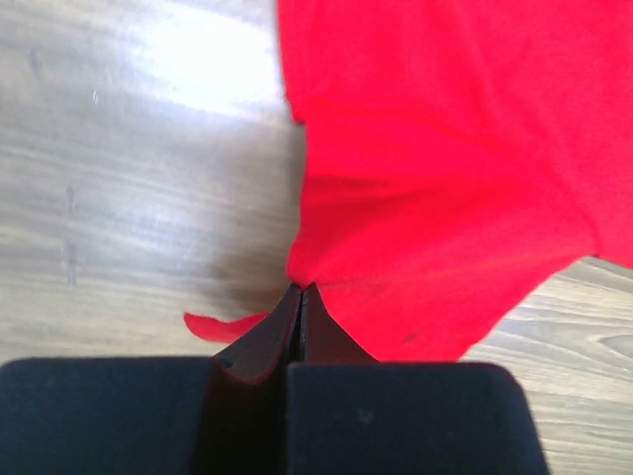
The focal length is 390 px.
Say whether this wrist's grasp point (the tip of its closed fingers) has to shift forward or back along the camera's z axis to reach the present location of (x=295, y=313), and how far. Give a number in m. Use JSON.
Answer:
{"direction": "back", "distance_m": 0.039}

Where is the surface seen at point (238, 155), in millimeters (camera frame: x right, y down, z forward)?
(-40, -43, 192)

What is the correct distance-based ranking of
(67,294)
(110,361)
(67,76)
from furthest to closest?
(67,294)
(67,76)
(110,361)

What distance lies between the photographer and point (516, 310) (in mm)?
240

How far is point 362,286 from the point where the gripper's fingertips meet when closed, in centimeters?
7.0

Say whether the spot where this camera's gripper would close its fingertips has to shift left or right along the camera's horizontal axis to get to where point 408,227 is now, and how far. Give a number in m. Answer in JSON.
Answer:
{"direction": "right", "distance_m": 0.053}

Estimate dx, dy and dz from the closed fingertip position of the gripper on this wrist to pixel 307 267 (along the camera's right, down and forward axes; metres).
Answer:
(0.000, -0.006, 0.049)

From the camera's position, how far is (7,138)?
177mm

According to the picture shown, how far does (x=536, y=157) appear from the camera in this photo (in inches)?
8.18

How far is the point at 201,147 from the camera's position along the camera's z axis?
0.189m

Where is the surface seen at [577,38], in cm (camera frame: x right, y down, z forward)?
(13.2, -10.4, 19.6)

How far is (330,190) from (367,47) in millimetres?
70

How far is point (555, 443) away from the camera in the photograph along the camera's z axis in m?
0.279

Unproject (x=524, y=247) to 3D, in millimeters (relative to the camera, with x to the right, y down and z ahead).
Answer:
(114, 3, 214)

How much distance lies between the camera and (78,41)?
170 mm

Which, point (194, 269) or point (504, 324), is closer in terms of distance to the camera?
point (194, 269)

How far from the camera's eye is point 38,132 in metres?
0.178

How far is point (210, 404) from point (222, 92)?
17.4 centimetres

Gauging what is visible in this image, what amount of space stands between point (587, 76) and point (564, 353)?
0.562 ft

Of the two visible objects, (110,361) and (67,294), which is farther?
(67,294)

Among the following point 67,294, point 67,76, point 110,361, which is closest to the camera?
point 110,361

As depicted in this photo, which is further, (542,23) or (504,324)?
(504,324)

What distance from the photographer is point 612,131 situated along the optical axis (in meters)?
0.211

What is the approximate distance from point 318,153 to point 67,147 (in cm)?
11.9

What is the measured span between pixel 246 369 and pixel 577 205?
22.1 centimetres

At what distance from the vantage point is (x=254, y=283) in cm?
21.2

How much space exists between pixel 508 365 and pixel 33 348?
283mm
